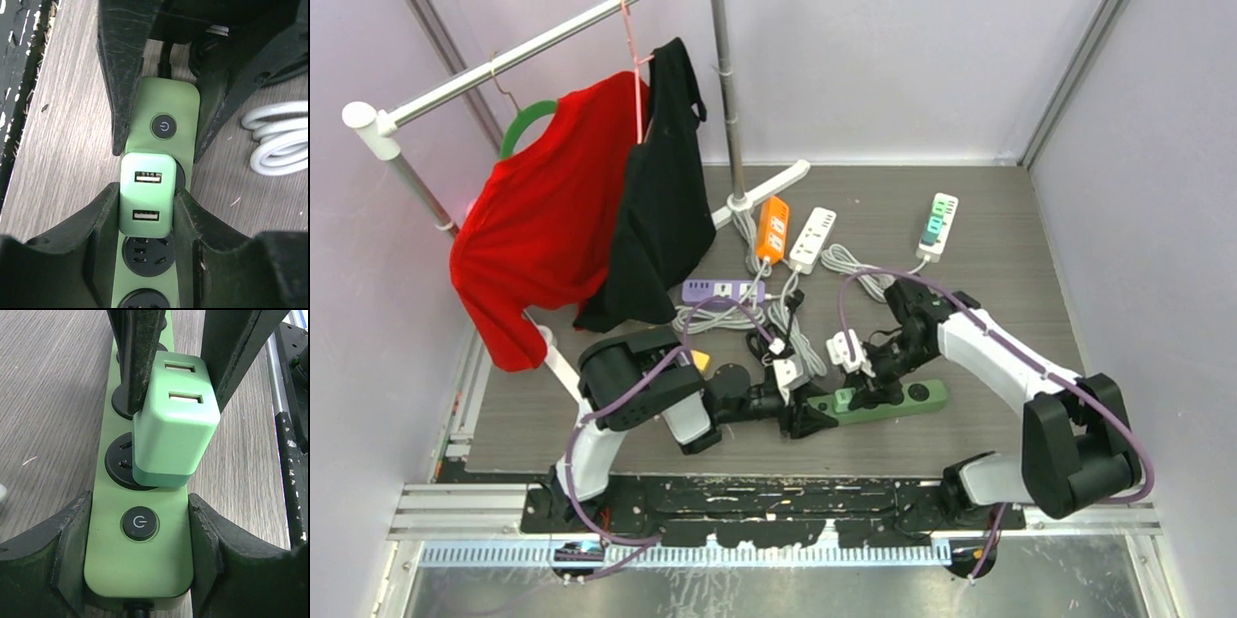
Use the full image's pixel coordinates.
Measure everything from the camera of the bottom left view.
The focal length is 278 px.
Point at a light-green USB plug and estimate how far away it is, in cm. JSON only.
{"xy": [172, 432], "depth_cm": 9.8}
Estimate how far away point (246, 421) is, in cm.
23.8
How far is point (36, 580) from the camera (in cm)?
6.9
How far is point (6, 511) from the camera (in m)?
0.149
